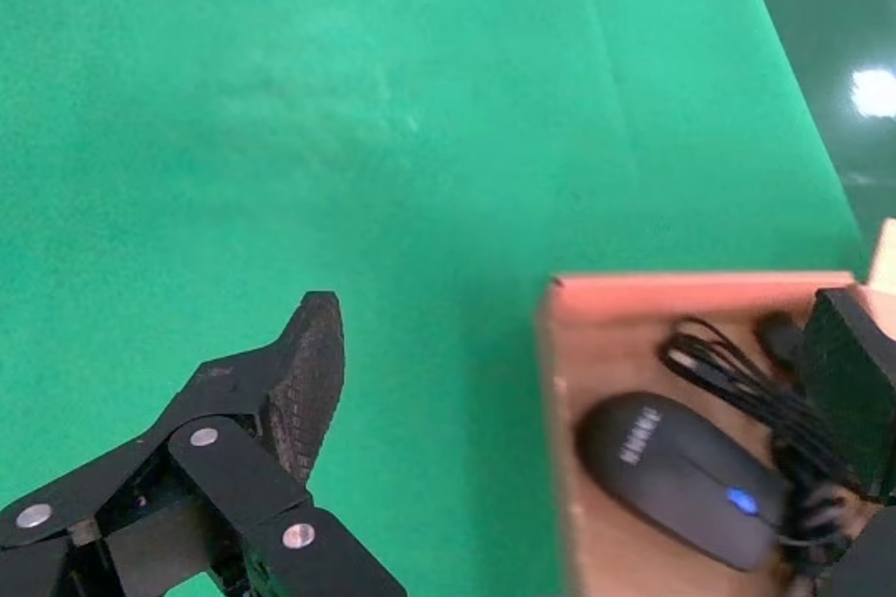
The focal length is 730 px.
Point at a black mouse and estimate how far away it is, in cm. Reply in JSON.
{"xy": [660, 459], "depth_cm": 35.0}
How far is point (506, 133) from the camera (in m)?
0.485
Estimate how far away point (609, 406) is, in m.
0.368
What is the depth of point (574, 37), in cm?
54.2
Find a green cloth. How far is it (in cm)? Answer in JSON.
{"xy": [396, 87], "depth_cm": 48.4}
